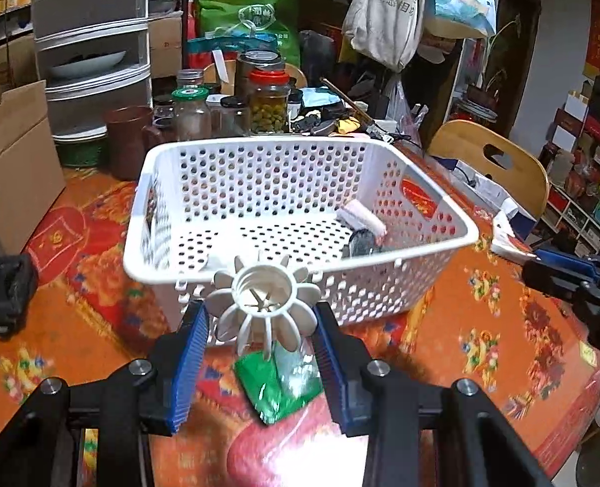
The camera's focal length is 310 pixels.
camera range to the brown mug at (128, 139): 41.5 centimeters.
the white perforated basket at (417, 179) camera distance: 33.7 centimeters.
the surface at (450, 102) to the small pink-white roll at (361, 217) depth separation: 156.7 centimeters.
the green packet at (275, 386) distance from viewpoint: 24.1 centimeters.
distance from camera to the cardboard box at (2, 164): 23.6 centimeters.
